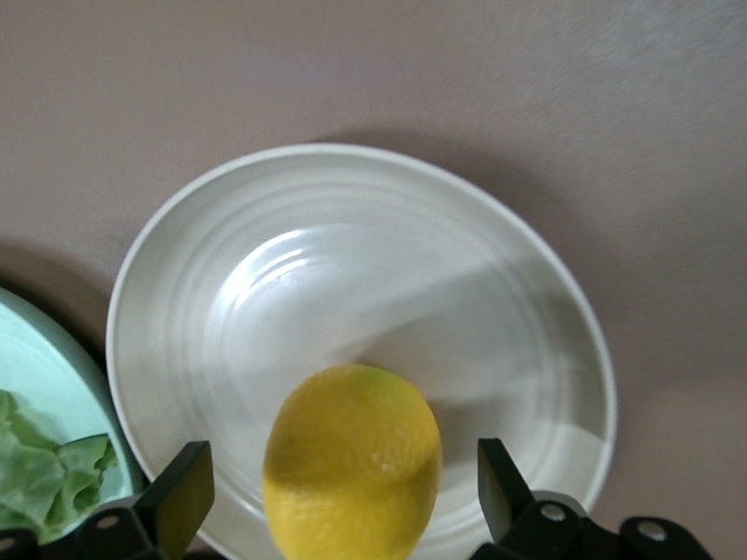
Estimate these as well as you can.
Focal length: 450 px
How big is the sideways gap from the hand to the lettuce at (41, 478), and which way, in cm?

left 16.1

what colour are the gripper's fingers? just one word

black

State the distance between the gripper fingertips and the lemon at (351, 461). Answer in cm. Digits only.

2.6

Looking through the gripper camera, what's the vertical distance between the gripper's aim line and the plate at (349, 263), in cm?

up 6.6

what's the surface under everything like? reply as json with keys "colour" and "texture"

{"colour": "brownish grey", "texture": "mostly smooth"}

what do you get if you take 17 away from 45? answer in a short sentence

45 minus 17 is 28.

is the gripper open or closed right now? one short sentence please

the gripper is open.

